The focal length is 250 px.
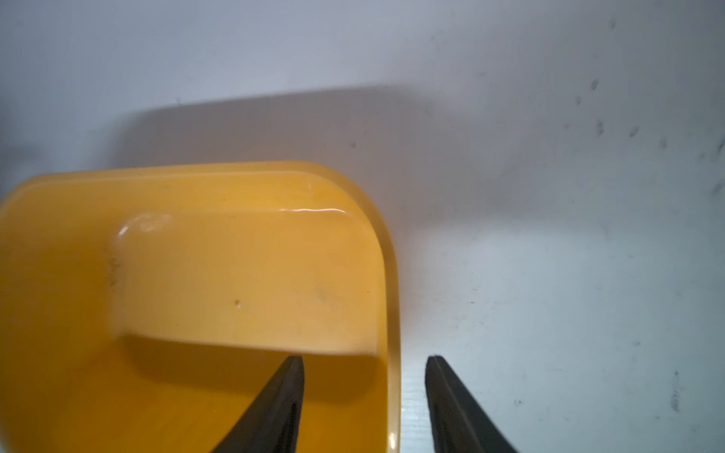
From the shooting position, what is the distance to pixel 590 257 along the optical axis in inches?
6.05

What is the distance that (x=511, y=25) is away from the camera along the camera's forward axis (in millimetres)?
162

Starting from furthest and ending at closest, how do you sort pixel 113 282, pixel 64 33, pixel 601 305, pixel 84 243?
pixel 64 33
pixel 113 282
pixel 84 243
pixel 601 305

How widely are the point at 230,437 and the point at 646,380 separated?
0.219m

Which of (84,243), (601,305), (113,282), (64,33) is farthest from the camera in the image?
(64,33)

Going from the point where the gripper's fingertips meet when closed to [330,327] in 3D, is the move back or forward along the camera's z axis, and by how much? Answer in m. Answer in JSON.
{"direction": "forward", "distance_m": 0.082}

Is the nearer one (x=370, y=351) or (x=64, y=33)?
(x=370, y=351)

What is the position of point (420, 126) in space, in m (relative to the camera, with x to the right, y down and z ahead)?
(0.039, -0.061, 0.171)

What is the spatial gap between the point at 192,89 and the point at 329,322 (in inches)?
7.85

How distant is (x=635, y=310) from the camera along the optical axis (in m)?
0.149

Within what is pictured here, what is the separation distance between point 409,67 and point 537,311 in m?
0.169

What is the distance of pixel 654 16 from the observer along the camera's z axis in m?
0.149

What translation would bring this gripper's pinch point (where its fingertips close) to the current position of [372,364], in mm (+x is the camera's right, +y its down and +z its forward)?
(6, 38, 76)

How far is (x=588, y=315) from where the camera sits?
15.4cm

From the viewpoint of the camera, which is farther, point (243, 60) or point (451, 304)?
point (243, 60)

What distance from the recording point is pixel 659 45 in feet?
0.486

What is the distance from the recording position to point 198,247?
19.5 centimetres

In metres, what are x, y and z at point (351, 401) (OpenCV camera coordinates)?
(-0.008, 0.113, 0.173)

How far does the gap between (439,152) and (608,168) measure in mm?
99

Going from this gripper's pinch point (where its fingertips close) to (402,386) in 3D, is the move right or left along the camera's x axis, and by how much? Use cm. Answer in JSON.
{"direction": "right", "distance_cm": 2.6}

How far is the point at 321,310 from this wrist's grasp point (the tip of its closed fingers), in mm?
89

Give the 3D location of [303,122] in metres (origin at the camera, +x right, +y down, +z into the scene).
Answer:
(-0.044, -0.068, 0.185)

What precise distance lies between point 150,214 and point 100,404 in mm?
128

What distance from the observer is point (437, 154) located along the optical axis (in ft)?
0.554

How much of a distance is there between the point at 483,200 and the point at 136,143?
0.273 metres

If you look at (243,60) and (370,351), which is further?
(243,60)

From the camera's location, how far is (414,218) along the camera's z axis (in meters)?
0.171
